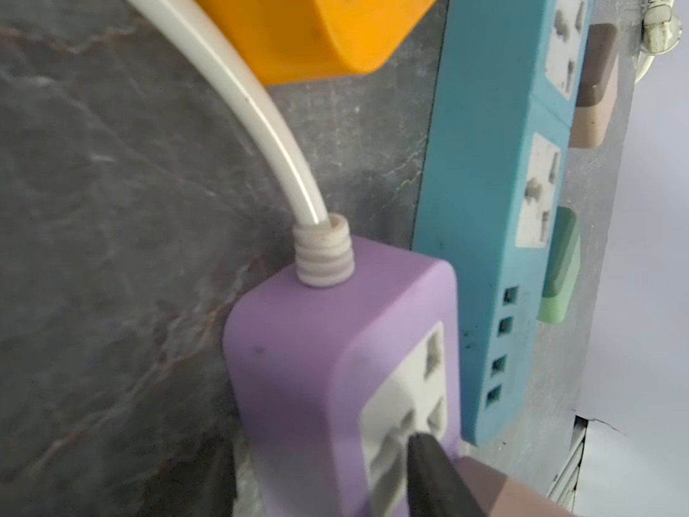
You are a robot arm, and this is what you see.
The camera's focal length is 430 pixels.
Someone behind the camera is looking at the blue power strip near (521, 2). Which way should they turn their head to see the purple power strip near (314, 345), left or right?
Left.
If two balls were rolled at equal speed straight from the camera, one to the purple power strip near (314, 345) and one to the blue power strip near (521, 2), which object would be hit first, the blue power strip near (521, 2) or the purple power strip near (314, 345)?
The purple power strip.
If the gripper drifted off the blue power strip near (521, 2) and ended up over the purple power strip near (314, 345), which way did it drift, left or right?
Left.
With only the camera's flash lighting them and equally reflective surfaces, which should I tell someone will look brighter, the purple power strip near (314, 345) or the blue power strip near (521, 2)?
The purple power strip.
